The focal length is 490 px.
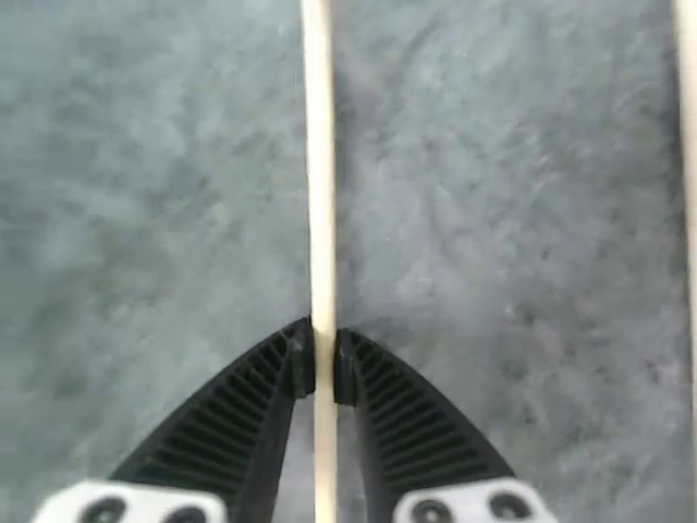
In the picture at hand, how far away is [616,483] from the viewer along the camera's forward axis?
0.533 ft

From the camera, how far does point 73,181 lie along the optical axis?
0.430 ft

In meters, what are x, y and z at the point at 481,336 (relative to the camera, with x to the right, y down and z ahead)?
(0.041, 0.024, 0.148)

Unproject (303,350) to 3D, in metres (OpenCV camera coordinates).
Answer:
(-0.010, 0.022, 0.119)

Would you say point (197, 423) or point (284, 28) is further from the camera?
point (284, 28)

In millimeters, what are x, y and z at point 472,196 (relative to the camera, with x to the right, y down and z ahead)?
(36, -17, 139)

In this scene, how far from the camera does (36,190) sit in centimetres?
13.1

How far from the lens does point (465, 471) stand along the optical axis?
0.278 ft

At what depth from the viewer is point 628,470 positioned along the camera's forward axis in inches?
6.36

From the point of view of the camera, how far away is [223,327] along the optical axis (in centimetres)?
13.9

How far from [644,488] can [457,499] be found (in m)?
0.13

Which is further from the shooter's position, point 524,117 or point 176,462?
point 524,117

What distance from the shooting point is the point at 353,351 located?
0.12 meters

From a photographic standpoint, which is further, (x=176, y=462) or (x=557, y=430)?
(x=557, y=430)

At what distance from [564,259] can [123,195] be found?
12.5 cm

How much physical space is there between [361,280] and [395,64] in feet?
0.19

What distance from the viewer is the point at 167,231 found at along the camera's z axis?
5.33 inches

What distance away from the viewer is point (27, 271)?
0.13 m

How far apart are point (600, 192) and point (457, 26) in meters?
0.06

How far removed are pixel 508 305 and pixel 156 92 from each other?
11.4 centimetres

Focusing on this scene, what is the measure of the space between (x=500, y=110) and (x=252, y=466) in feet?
0.35
